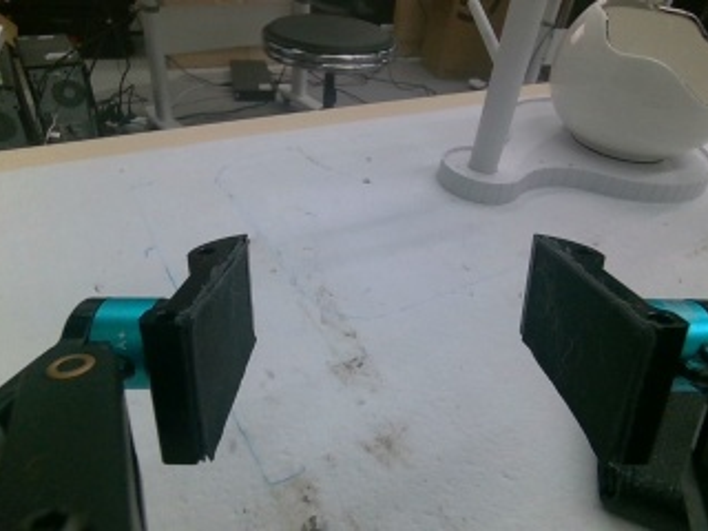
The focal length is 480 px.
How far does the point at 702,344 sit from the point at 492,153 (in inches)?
10.42

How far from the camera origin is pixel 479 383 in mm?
204

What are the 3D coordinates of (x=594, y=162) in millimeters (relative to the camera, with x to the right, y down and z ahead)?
(180, -77, 361)

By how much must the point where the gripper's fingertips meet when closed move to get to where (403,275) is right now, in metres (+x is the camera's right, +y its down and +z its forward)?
(0.018, -0.002, 0.142)

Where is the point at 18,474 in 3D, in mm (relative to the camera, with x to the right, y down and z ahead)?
(-36, 22, 50)

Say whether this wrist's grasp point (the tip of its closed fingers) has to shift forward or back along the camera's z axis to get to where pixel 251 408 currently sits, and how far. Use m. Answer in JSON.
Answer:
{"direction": "forward", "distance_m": 0.070}

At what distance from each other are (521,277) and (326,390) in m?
0.132

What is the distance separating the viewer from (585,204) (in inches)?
13.29

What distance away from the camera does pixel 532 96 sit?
1.682ft

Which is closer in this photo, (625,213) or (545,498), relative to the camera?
(545,498)

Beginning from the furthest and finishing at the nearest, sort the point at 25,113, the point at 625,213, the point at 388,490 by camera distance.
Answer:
the point at 25,113
the point at 625,213
the point at 388,490

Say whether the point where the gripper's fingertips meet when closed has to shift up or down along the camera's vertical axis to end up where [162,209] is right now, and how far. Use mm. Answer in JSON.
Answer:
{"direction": "up", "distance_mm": 41}

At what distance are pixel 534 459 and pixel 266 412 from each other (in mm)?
102

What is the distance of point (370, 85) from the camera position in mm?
2356

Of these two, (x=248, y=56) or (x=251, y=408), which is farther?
(x=248, y=56)

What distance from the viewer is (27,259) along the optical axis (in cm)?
23.6

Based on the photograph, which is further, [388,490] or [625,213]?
[625,213]

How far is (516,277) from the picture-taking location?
0.865ft

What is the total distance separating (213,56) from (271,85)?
364mm

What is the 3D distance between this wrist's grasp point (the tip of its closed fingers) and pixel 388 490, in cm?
8.6

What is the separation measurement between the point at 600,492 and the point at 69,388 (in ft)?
0.583

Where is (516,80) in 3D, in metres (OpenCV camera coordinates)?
(0.100, -0.113, 0.295)

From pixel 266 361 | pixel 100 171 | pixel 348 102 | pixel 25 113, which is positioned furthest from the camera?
pixel 348 102

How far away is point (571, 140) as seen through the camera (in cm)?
39.2

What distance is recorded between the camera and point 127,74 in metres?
2.091

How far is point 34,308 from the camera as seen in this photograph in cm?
21.2

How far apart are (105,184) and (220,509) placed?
0.223m
